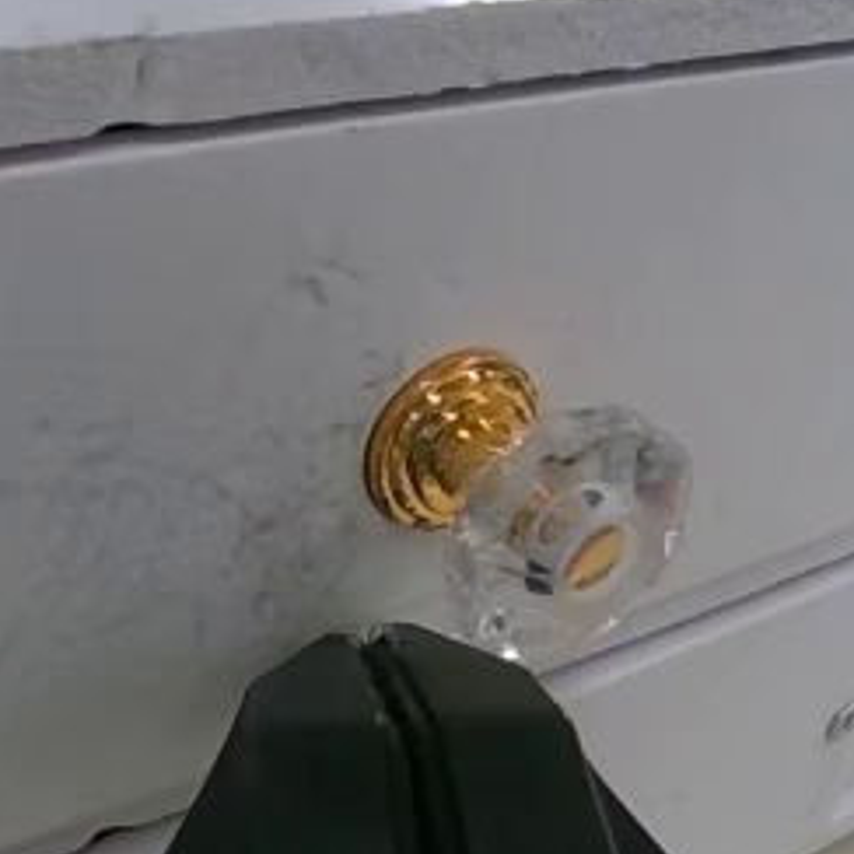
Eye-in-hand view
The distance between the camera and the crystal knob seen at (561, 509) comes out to 0.091 m.
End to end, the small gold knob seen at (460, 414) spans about 0.013 m.
